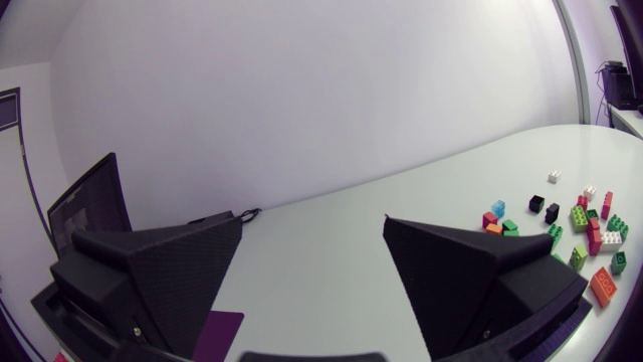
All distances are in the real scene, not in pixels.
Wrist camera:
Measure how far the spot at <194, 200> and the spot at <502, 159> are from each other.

1231 mm or so.

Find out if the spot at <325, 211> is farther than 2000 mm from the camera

no

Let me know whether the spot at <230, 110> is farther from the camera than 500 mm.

yes

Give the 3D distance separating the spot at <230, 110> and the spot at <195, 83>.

The distance is about 190 mm.

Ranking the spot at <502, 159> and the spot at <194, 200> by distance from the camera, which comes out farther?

That would be the spot at <194, 200>.

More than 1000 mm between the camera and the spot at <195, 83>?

no

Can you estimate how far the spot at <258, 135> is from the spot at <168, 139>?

Looks like 428 mm.

